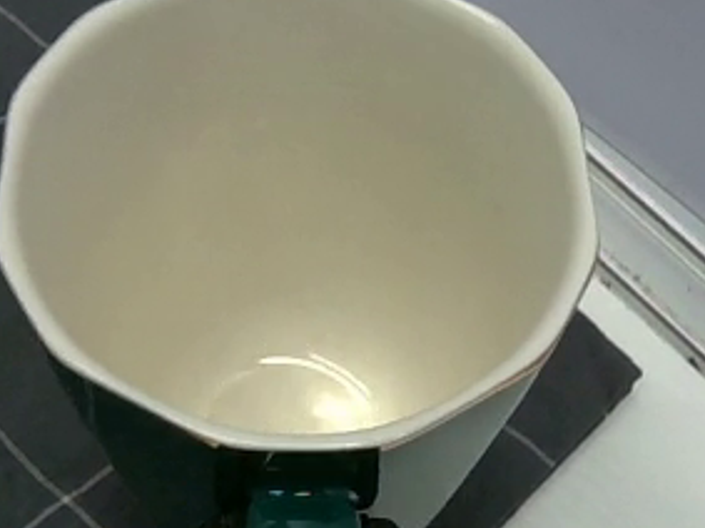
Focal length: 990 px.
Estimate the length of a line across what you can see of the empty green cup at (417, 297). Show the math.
Physical size ≈ 7.7 cm
Opposite edges: (105, 445), (592, 215)
Size in the image = √((592 - 105)² + (445 - 215)²) = 539 px
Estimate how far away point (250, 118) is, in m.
0.163
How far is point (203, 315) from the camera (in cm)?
18.0
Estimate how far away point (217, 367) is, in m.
0.187
